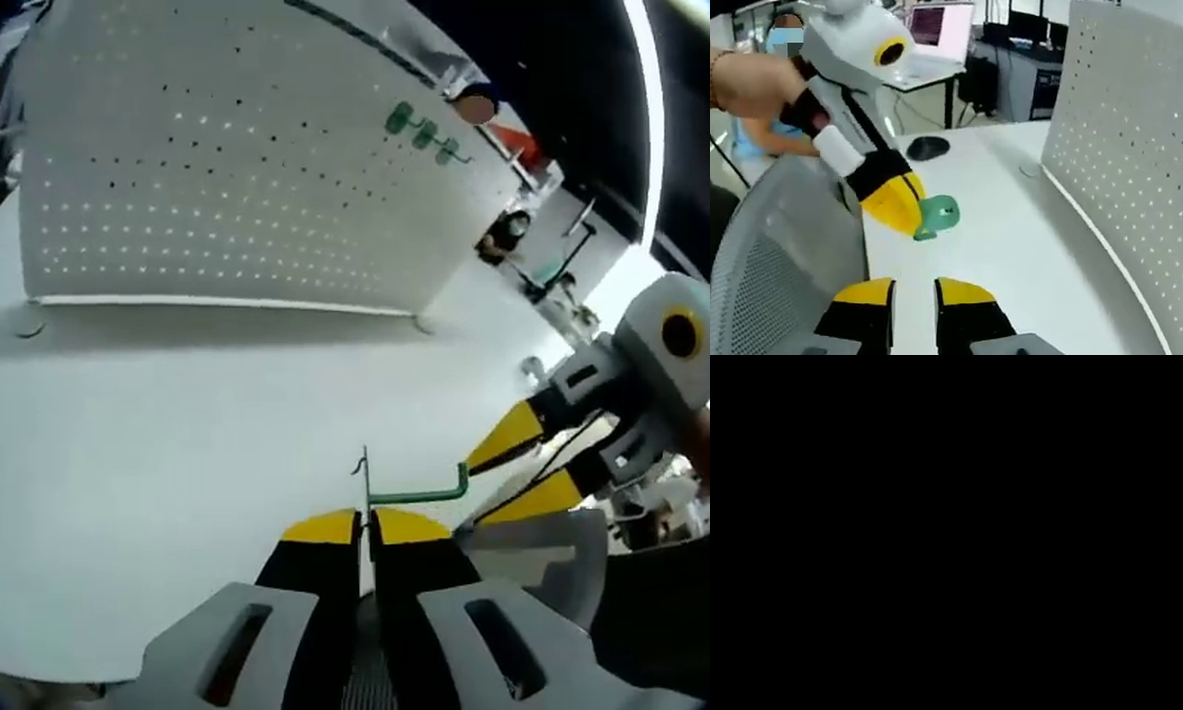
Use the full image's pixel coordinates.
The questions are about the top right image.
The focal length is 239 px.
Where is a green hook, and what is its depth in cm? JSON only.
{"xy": [939, 215], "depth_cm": 16.2}
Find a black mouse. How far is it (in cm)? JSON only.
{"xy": [927, 146], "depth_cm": 53.4}
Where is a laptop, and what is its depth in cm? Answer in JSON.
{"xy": [938, 30], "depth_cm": 76.5}
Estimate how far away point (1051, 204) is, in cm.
40.3
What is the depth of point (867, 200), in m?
0.149
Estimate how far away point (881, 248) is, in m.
0.345
